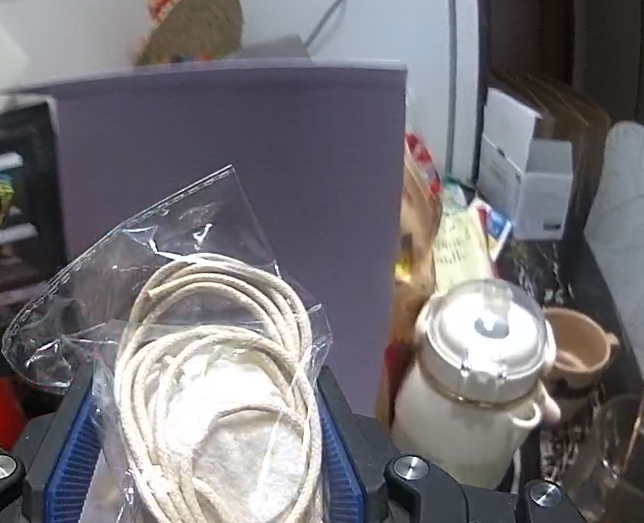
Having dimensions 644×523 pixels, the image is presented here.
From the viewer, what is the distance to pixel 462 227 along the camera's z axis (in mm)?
576

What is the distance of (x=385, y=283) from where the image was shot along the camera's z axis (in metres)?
0.267

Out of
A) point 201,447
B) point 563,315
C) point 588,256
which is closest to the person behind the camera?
point 201,447

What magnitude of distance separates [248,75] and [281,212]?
3.06 inches

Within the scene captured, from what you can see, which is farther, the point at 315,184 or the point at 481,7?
the point at 481,7

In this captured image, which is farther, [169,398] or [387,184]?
[387,184]

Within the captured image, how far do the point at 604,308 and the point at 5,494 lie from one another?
0.646 metres

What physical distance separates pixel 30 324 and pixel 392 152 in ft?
0.615

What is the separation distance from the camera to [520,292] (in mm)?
282

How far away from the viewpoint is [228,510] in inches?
3.65

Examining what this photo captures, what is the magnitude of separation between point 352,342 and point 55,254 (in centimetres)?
22.4

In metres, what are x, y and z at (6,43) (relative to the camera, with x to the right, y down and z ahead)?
(-0.353, -0.260, 0.418)

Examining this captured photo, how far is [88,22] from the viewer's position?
1.925 ft

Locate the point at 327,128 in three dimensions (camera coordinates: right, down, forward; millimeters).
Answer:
(4, -69, 241)

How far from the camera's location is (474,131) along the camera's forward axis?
2.853 feet

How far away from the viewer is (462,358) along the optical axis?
25.3 centimetres

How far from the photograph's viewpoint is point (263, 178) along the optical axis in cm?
25.6
